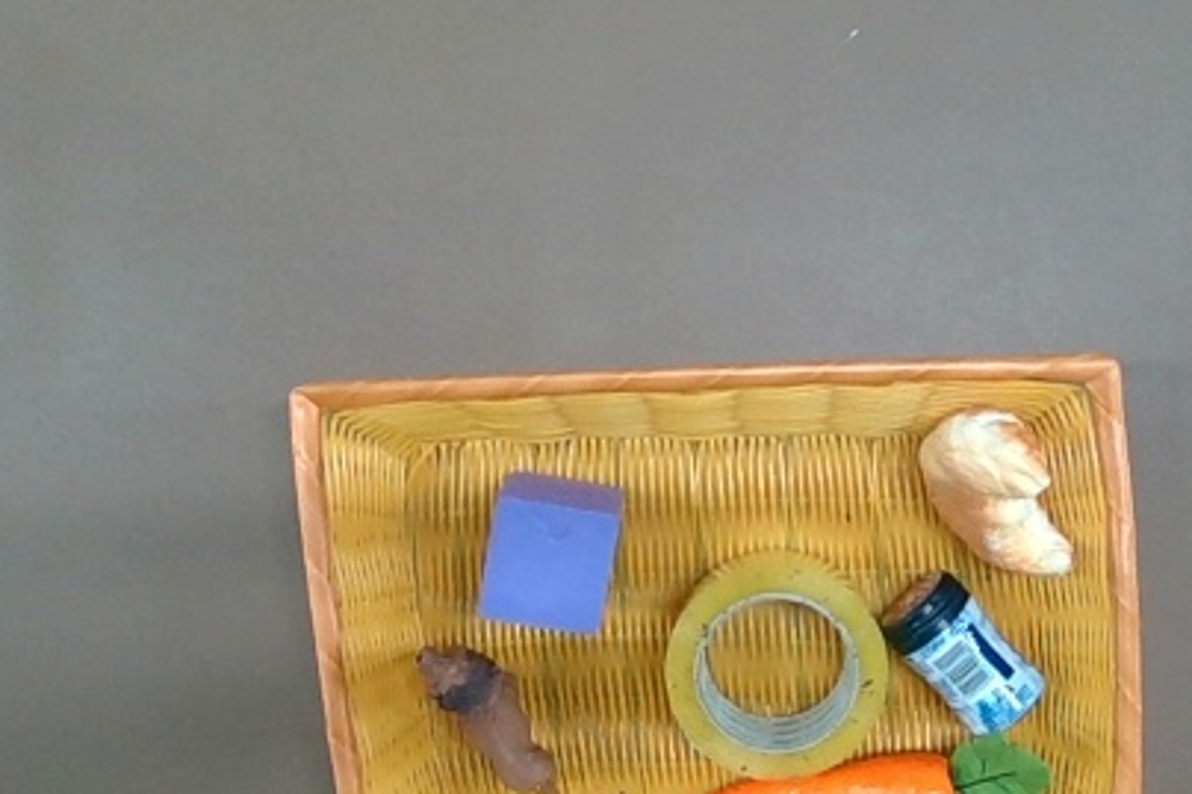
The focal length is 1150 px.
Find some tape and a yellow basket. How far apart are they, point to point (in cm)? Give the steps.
Tape: pixel (762, 745), depth ≈ 58.5 cm
Yellow basket: pixel (730, 464), depth ≈ 60.3 cm
Offset in the image plane ≈ 14.5 cm
Depth offset = 60.3 - 58.5 = 1.8 cm
Total distance = sqrt(offset in the image plane^2 + depth offset^2) = sqrt(14.5^2 + 1.8^2) = 14.6 cm
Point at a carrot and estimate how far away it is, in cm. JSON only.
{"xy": [895, 789], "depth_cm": 59.4}
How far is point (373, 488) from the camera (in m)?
0.571
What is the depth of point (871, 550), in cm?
61.0
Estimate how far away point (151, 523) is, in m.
0.614
